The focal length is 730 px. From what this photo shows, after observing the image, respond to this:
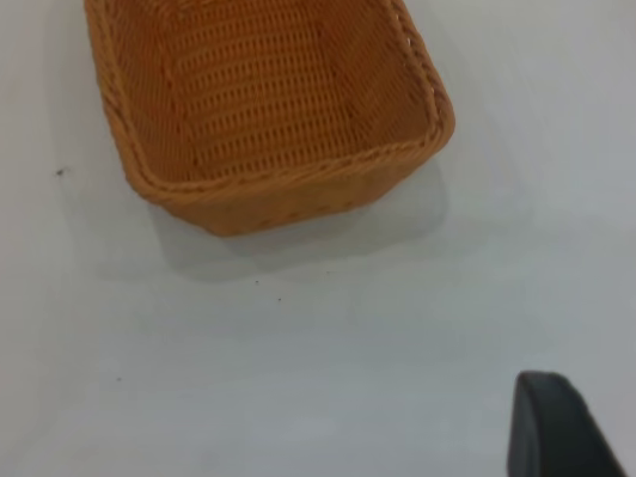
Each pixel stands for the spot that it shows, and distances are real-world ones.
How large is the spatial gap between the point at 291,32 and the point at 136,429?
32.9 centimetres

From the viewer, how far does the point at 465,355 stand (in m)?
0.448

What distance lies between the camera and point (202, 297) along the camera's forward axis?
0.473 metres

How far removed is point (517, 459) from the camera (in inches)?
4.79

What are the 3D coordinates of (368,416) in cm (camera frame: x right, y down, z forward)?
(3.0, 10.6, 43.0)

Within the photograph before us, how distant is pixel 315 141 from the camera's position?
1.740ft

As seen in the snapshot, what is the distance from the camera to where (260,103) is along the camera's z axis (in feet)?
1.798

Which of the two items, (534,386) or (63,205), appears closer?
(534,386)

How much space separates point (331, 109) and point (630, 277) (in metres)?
0.239

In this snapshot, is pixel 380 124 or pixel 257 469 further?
pixel 380 124

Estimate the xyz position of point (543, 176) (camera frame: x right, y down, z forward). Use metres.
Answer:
(0.159, -0.044, 0.516)

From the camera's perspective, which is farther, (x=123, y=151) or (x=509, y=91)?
(x=509, y=91)

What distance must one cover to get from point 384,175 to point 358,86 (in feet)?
0.415

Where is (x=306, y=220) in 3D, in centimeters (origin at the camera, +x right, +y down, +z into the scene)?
(-0.8, -1.2, 50.1)

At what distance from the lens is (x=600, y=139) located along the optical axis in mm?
532

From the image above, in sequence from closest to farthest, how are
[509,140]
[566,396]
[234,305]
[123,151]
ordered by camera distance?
[566,396], [123,151], [234,305], [509,140]

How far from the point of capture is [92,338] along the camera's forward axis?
0.460 metres

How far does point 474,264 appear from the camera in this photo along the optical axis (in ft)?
1.578

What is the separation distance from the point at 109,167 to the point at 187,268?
105 mm

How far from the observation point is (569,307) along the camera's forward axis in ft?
1.521

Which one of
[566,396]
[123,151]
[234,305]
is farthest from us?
[234,305]

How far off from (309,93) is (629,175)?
238 mm

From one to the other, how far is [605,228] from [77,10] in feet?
1.481
